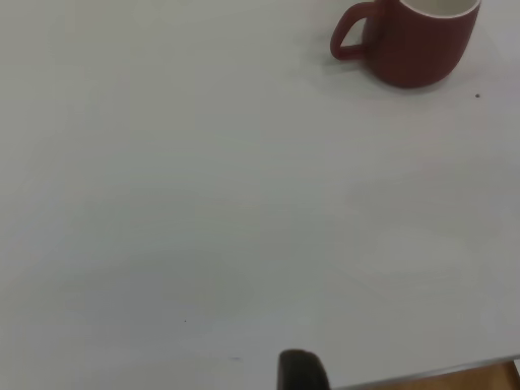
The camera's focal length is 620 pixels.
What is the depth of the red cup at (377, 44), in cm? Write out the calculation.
Physical size: about 11.7 cm
Endpoints: (330, 44), (466, 44)
Size in the image = 466 - 330 = 136 px
Distance from the camera = focal length * physical size / size in the image = 620 * 11.7 / 136 = 53.3 cm
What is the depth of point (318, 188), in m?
0.546
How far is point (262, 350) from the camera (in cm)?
48.4
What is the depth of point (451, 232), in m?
0.528
